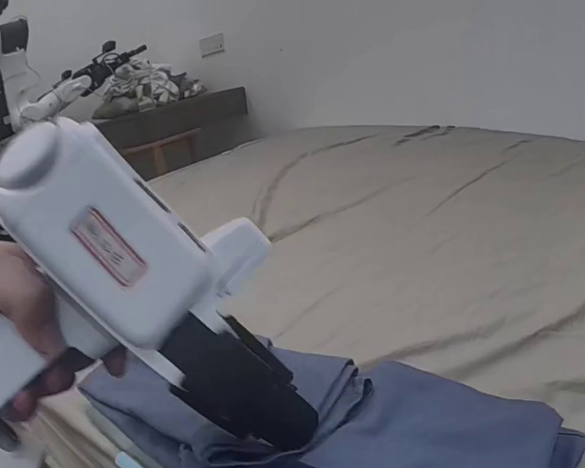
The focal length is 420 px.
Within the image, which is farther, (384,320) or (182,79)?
(182,79)

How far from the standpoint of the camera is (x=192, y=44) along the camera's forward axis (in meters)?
2.107

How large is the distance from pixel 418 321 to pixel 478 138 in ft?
3.433

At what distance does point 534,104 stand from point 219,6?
5.027 feet

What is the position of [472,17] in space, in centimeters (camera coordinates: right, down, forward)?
(58.1, -79.7, 126.5)

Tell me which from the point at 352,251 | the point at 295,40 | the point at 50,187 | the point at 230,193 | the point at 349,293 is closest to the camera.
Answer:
the point at 50,187

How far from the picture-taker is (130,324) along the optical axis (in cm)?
19.4

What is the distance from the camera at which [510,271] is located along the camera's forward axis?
1.519 ft

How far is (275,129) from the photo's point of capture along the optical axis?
1.986 meters

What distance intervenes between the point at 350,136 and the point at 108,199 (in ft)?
4.469

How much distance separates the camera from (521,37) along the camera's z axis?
1185 mm

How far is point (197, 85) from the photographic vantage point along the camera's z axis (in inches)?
78.30

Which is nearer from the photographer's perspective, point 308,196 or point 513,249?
point 513,249

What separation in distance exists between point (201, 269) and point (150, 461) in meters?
0.190

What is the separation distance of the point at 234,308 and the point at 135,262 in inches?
12.53

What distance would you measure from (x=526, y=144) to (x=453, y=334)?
99.9 centimetres

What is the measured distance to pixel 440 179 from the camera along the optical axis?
85.8 cm

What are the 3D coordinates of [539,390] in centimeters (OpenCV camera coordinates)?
(19.8, 12.6, 27.7)

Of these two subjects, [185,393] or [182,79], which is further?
[182,79]

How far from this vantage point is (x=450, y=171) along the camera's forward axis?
3.012ft

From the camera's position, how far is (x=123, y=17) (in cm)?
235.3

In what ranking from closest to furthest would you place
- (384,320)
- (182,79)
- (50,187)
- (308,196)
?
1. (50,187)
2. (384,320)
3. (308,196)
4. (182,79)

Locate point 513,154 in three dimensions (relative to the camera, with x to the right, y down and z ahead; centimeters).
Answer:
(58.8, -23.8, 101.5)
